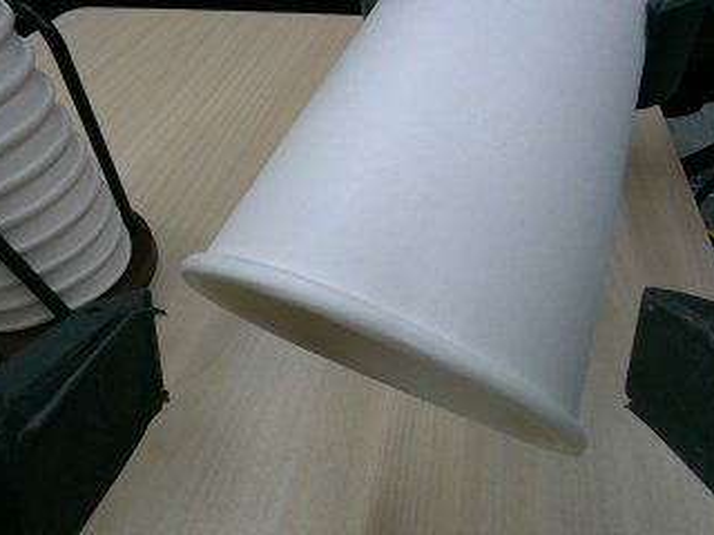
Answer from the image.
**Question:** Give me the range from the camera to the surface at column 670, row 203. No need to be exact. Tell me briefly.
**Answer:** About 0.29 m from the camera.

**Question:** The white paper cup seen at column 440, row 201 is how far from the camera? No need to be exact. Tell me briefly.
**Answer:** Approximately 0.07 m.

